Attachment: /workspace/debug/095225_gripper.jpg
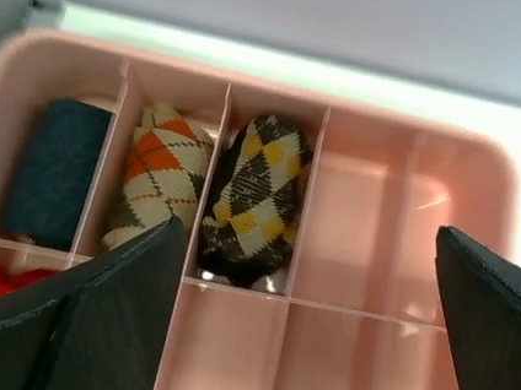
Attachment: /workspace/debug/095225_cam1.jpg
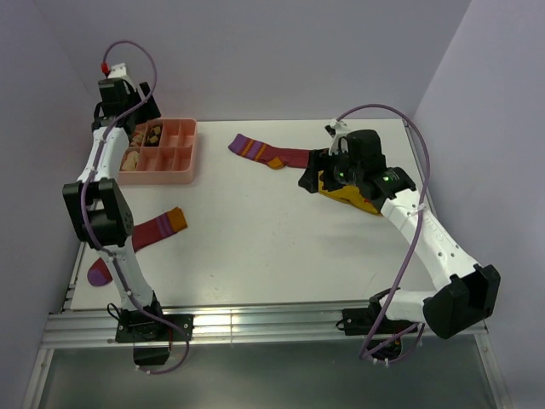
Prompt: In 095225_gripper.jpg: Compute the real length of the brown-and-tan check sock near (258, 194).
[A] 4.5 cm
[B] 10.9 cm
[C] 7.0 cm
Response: B

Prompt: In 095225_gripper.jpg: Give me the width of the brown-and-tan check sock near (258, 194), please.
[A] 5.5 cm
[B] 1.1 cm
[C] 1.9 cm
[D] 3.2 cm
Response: A

